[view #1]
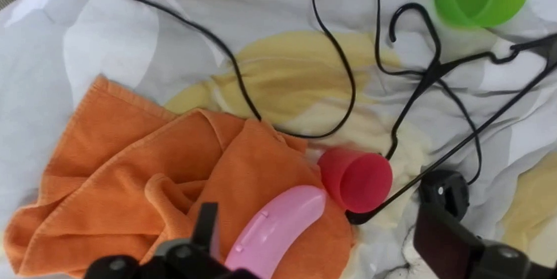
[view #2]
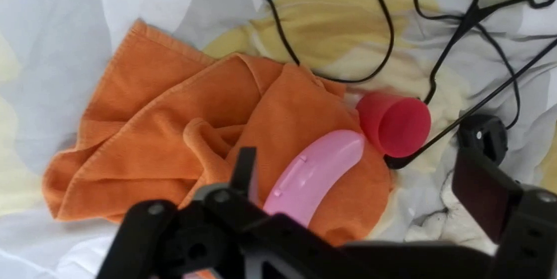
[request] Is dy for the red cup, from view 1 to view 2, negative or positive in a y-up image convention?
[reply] positive
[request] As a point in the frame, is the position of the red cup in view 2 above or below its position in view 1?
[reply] above
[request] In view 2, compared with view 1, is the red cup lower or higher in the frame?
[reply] higher
